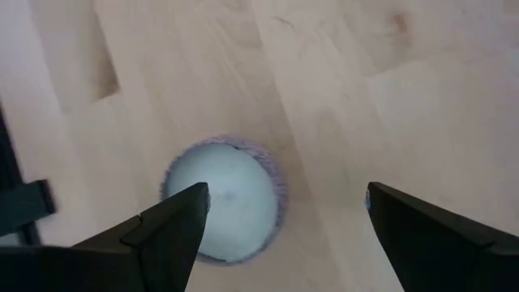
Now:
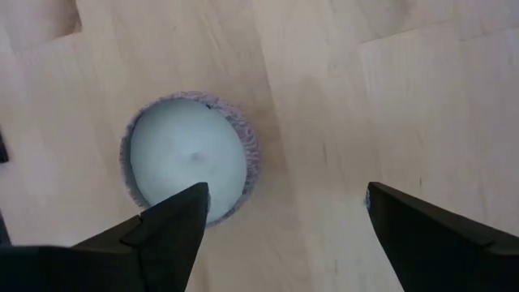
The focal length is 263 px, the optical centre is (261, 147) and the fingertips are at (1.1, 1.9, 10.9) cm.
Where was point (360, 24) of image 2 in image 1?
[365, 59]
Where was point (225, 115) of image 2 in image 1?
[252, 155]
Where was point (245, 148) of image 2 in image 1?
[273, 183]
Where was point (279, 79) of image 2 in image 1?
[296, 114]
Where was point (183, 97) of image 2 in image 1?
[214, 142]
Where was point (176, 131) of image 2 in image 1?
[209, 174]
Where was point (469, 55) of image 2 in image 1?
[474, 78]
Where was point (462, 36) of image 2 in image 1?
[464, 62]
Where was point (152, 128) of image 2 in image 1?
[187, 172]
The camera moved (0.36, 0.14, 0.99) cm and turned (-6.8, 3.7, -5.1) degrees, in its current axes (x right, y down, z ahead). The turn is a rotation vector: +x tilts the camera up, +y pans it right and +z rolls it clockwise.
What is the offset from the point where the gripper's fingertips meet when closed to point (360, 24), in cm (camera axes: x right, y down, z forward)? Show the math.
Match in image 1: (365, 59)
Lens distortion: small
With the camera's turn undone = (365, 59) rotated by (6.8, -3.7, 5.1) degrees = (359, 35)
Disparity in y = 35 - 24 = 11 px
Pixels from centre = 35 - 147 = -112 px
Depth = (focal length * move down - pixels from centre * move ahead) / disparity = (263 * 0.14 - (-112) * 0.99) / 11 = (36.82 - (-110.88)) / 11 = 147.7 / 11 = 13.4 cm
Right of the camera = (x - centre x) * depth / focal length = (360 - 261) * 13.4 / 263 = 5.0 cm
Down from the camera = (y - centre y) * depth / focal length = (24 - 147) * 13.4 / 263 = -6.3 cm
Offset = (right, down, depth) - fingertips = (5.0, -6.3, 13.4) - (1.1, 1.9, 10.9) = (3.9, -8.2, 2.5) cm
Between the fingers? no
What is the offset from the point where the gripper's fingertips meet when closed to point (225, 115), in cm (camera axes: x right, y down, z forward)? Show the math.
Match in image 1: (252, 155)
Lens distortion: small
With the camera's turn undone = (252, 155) rotated by (6.8, -3.7, 5.1) degrees = (236, 122)
Disparity in x = 236 - 225 = 11 px
Pixels from centre = 236 - 261 = -25 px
Depth = (focal length * move right - pixels from centre * move ahead) / disparity = (263 * 0.36 - (-25) * 0.99) / 11 = (94.68 - (-24.75)) / 11 = 119.43 / 11 = 10.9 cm
Right of the camera = (x - centre x) * depth / focal length = (225 - 261) * 10.9 / 263 = -1.5 cm
Down from the camera = (y - centre y) * depth / focal length = (115 - 147) * 10.9 / 263 = -1.3 cm
Offset = (right, down, depth) - fingertips = (-1.5, -1.3, 10.9) - (1.1, 1.9, 10.9) = (-2.6, -3.2, 0.0) cm
Between the fingers? no
